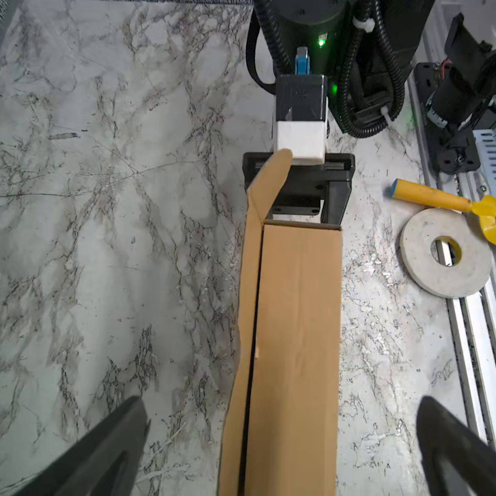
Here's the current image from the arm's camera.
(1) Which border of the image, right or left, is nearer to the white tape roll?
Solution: right
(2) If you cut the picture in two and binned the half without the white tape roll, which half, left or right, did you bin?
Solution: left
